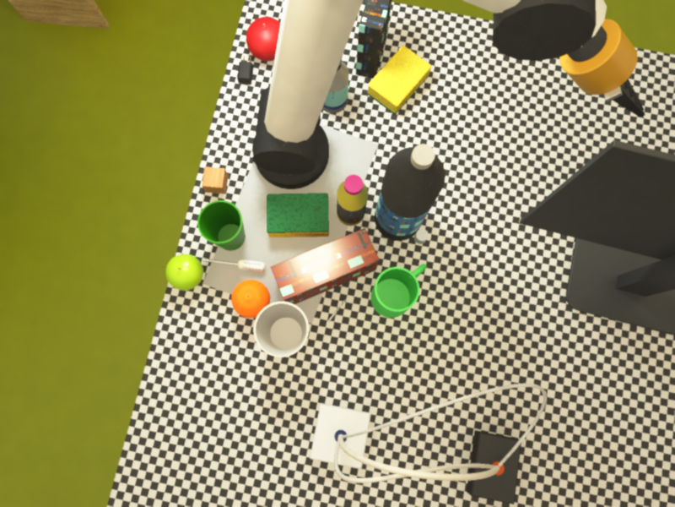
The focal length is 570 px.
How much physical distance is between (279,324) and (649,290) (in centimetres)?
64.2

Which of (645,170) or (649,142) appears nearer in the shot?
(645,170)

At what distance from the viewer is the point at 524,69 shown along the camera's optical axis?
1127 mm

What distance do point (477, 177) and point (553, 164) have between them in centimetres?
14.8

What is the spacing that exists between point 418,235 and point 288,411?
1.265 ft

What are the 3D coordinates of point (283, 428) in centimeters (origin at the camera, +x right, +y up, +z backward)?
(-9.4, -30.1, -98.3)

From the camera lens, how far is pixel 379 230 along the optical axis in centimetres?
105.0

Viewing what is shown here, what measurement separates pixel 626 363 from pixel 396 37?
0.75 meters

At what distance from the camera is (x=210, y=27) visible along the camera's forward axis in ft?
6.74

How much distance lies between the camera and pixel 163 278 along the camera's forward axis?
1.86 meters

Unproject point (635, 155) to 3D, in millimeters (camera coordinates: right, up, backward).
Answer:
(317, 105, -608)

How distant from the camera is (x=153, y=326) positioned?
6.002 ft

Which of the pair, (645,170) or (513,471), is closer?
(645,170)

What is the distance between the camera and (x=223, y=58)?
2.03 metres

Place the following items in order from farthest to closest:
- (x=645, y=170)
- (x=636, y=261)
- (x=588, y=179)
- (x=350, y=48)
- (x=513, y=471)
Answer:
1. (x=350, y=48)
2. (x=636, y=261)
3. (x=513, y=471)
4. (x=588, y=179)
5. (x=645, y=170)

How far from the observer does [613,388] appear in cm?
100.0

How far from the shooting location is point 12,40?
6.687 ft
